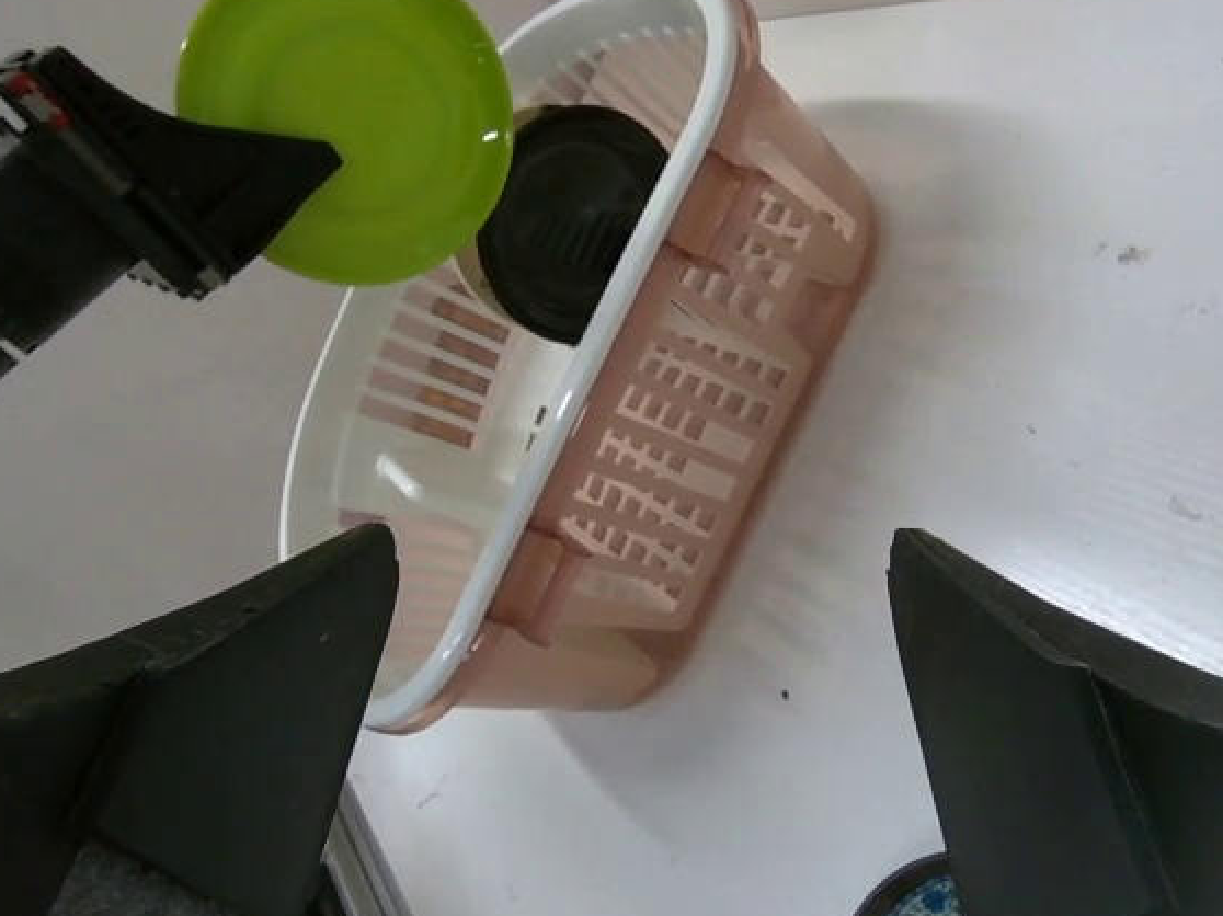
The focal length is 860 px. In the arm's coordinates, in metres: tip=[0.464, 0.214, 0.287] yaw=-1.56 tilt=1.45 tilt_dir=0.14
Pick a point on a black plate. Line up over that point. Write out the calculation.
Black plate: at (566, 220)
Spot straight below the gripper: (1158, 748)
Gap right in the image ≈ -0.229 m
Gap up in the image ≈ 0.329 m
Image right, in the arm's axes = (cos(yaw), sin(yaw)) = (cos(-1.56), sin(-1.56)) = (0.011, -1.000)
Image up, in the arm's axes = (-sin(yaw), cos(yaw)) = (1.000, 0.011)
Move = gap right × image right + gap up × image up = -0.229 × (0.011, -1.000) + 0.329 × (1.000, 0.011) = (0.326, 0.233) m
Goal = tip + move = (0.464, 0.214) + (0.326, 0.233) = (0.790, 0.447) m
Length of the move = √(0.326² + 0.233²) = 0.401 m
Already lined up (within 0.02 m)? 0.401 ≥ 0.02, so no
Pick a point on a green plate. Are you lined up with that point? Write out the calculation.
Green plate: at (349, 108)
Spot straight below the gripper: (1158, 748)
Gap right in the image ≈ -0.195 m
Gap up in the image ≈ 0.271 m
Image right, in the arm's axes = (cos(yaw), sin(yaw)) = (cos(-1.56), sin(-1.56)) = (0.011, -1.000)
Image up, in the arm's axes = (-sin(yaw), cos(yaw)) = (1.000, 0.011)
Move = gap right × image right + gap up × image up = -0.195 × (0.011, -1.000) + 0.271 × (1.000, 0.011) = (0.269, 0.198) m
Goal = tip + move = (0.464, 0.214) + (0.269, 0.198) = (0.733, 0.412) m
Length of the move = √(0.269² + 0.198²) = 0.334 m
Lined up (within 0.02 m)? 0.334 ≥ 0.02, so no
